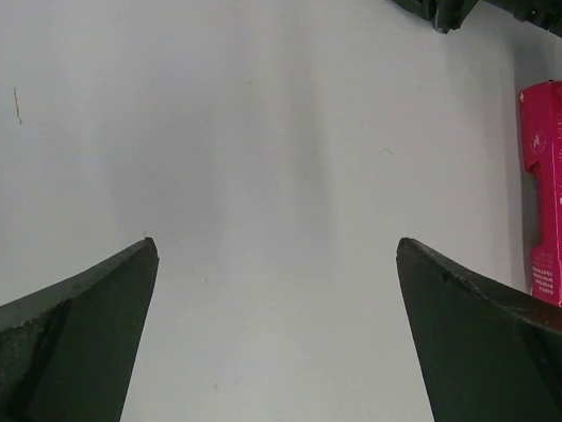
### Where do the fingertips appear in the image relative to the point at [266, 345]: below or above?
The fingertips appear above the point at [266, 345] in the image.

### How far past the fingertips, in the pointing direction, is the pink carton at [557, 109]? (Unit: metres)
Around 0.145m to go.

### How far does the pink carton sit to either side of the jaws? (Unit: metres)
For the pink carton: 0.192m to the right.

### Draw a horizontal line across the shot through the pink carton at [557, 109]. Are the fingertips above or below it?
In the shot, the fingertips are below the pink carton at [557, 109].

